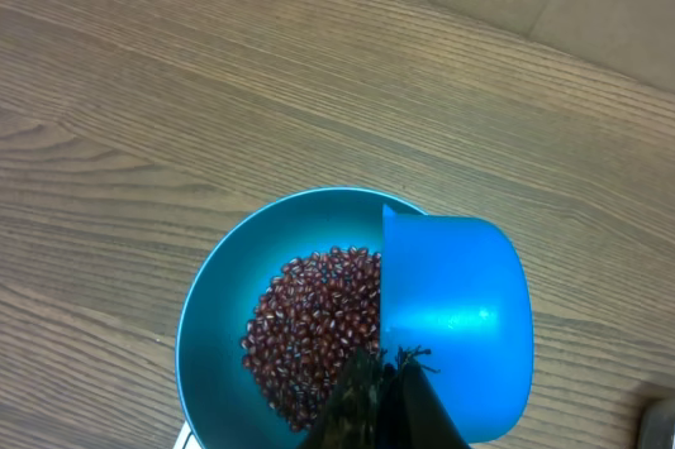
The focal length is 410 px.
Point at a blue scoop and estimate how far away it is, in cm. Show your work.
Position in the image: (455, 297)
Endpoints: (381, 323), (532, 326)
Size in the image = √((532 − 381)² + (326 − 323)²) = 151 px
Real size ≈ 4.2 cm
Distance = focal length × real size / size in the image = 410 × 4.2 / 151 = 11.4 cm
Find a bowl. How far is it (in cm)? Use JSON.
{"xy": [319, 219], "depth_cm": 26.0}
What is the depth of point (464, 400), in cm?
11.1
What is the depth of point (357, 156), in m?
0.355
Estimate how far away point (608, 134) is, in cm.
39.2
